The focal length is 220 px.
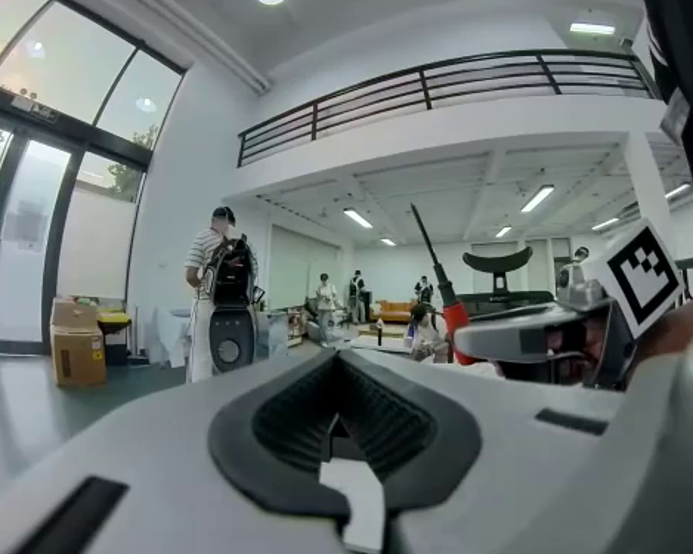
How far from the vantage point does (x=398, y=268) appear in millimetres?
5990

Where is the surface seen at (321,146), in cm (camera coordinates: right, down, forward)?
(-28.8, -152.0, 232.5)

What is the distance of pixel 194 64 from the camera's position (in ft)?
6.840

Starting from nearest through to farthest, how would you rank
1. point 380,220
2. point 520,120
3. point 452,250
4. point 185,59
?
1. point 520,120
2. point 185,59
3. point 380,220
4. point 452,250

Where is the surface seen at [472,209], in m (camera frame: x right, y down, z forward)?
(2.484, -1.271, 3.939)

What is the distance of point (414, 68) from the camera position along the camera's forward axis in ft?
6.548

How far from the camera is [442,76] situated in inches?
74.54

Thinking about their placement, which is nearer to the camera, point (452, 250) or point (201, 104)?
point (201, 104)

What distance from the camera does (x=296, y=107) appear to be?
8.967ft

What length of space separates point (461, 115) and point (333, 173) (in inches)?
60.66

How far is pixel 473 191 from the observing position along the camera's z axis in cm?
319.8

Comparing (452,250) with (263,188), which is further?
(452,250)

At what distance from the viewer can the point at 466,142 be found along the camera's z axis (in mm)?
1753

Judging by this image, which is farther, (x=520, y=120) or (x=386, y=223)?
(x=386, y=223)

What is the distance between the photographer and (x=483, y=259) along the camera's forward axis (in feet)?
3.247

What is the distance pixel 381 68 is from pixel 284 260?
391.4 cm

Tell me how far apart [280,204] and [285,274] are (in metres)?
1.504

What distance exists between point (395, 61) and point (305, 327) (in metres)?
5.327

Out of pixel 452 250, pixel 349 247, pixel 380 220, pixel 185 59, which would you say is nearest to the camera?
pixel 185 59

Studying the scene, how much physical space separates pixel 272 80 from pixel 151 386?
500.0cm

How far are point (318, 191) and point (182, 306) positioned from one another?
8.757 feet

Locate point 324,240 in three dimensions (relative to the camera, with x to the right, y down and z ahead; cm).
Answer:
(-56.5, -93.8, 560.2)

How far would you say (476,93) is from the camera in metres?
1.794
